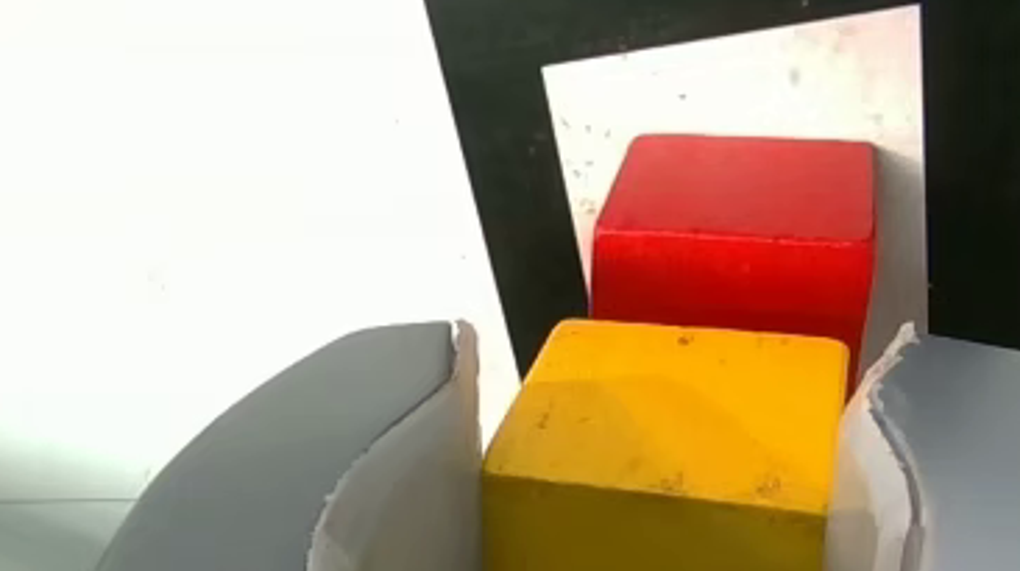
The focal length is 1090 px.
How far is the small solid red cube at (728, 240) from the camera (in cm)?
15.4
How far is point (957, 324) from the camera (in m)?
0.194
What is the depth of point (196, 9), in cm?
19.9
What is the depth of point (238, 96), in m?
0.207
